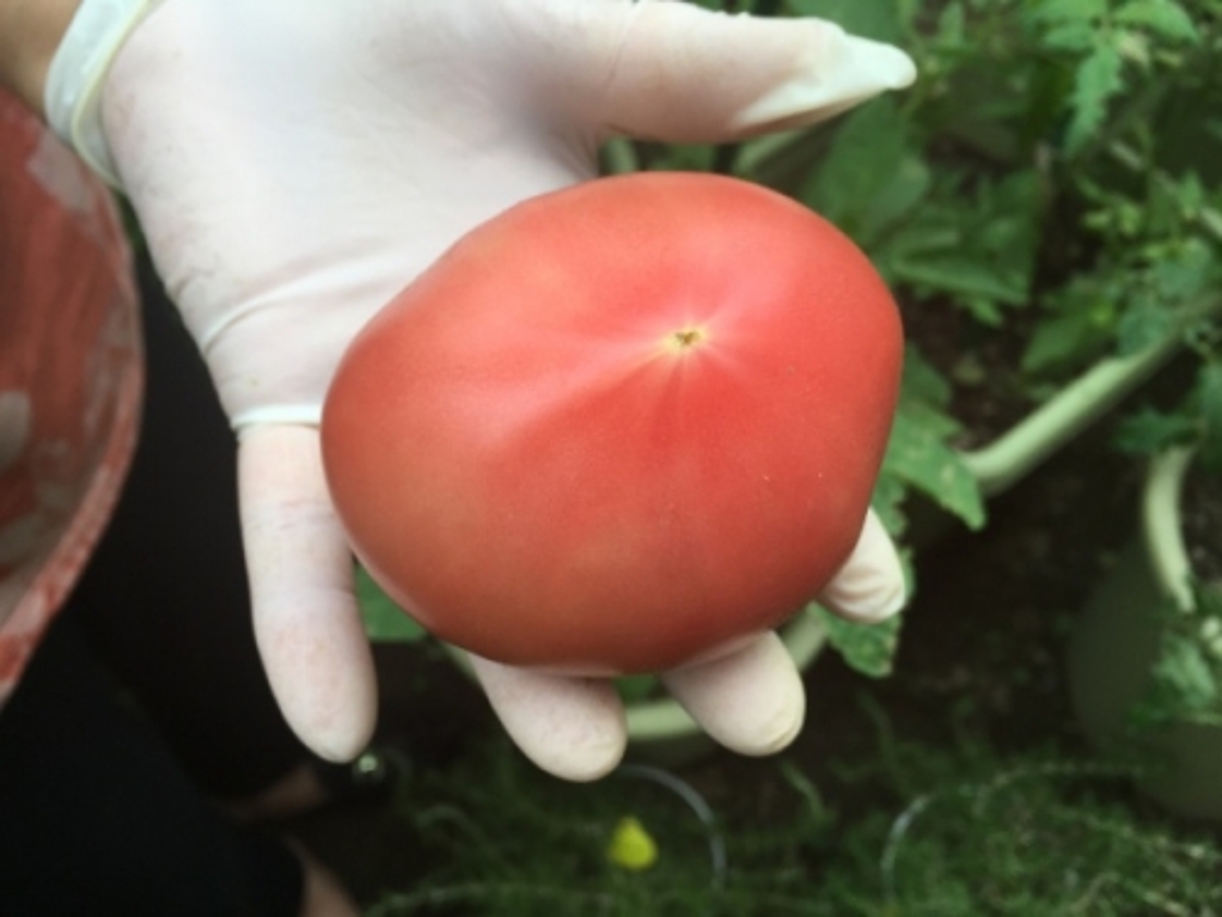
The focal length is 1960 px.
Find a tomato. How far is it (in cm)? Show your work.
Position in the image: (617, 424)
Endpoints: (348, 531), (895, 311)
Size in pixels = √((895 - 348)² + (531 - 311)²) = 590 px
Actual size ≈ 9.7 cm
Depth = focal length × actual size / size in pixels = 1960 × 9.7 / 590 = 32.2 cm
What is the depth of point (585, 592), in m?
0.319
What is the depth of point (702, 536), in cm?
31.6
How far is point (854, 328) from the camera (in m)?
0.329
